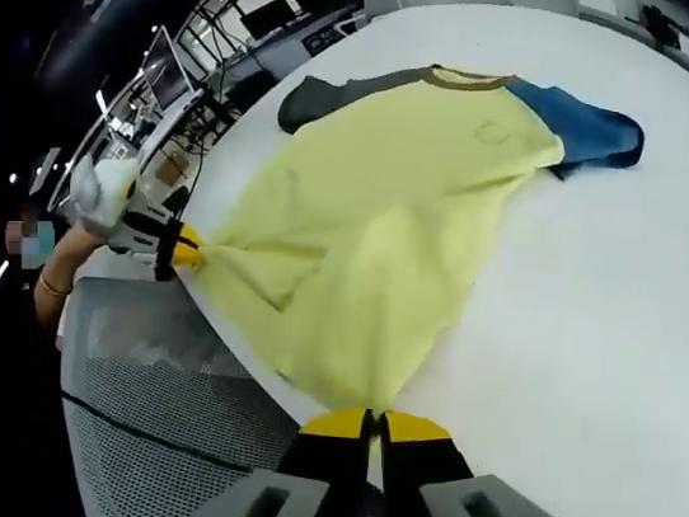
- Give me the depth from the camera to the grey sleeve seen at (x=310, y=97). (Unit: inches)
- 15.2 inches
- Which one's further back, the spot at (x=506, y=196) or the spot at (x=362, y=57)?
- The spot at (x=362, y=57)
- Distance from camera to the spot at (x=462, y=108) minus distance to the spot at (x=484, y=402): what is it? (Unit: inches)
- 4.7 inches
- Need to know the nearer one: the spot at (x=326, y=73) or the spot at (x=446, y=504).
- The spot at (x=446, y=504)
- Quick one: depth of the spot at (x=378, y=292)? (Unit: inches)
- 6.4 inches
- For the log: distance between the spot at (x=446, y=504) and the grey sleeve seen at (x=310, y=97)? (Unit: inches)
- 19.1 inches
